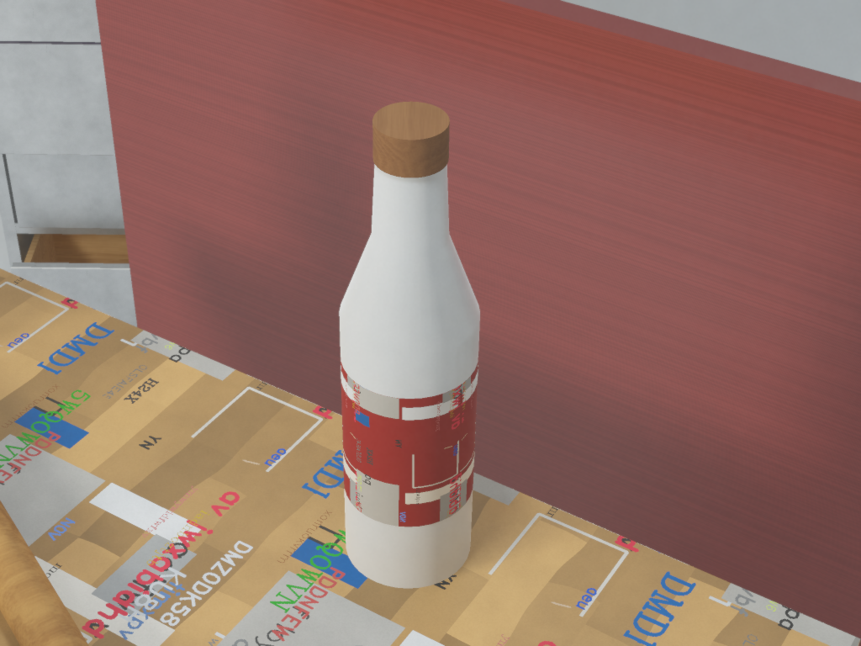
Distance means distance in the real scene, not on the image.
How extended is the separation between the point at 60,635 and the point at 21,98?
1.162 metres

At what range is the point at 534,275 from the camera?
97.3cm

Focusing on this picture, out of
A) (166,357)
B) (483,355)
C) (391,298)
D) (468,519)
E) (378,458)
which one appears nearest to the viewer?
(391,298)

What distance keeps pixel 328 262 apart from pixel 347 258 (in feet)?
0.062

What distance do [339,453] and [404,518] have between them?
0.109 meters

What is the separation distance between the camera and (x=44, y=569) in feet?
2.348

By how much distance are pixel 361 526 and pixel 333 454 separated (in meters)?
0.090

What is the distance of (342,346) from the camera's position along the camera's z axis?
649 millimetres

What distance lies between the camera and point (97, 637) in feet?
2.241

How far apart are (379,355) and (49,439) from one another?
0.794ft

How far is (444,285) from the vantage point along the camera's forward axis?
62.2 cm

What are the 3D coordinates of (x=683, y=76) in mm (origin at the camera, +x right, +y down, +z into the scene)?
(139, -136, 838)

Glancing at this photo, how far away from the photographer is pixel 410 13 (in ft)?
3.011

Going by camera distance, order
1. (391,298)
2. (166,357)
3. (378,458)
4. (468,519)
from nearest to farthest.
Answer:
(391,298) < (378,458) < (468,519) < (166,357)

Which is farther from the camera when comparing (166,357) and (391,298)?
(166,357)

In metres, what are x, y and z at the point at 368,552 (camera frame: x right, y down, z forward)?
(-0.028, 0.106, 0.703)

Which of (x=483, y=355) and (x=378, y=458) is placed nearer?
(x=378, y=458)

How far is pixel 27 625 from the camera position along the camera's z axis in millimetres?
658

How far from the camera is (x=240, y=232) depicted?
1106 mm

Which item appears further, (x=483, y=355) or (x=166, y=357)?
(x=483, y=355)

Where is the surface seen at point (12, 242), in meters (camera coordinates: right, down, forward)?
(-0.533, -0.102, 1.943)

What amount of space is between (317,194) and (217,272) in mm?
140

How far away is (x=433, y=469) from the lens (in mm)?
667
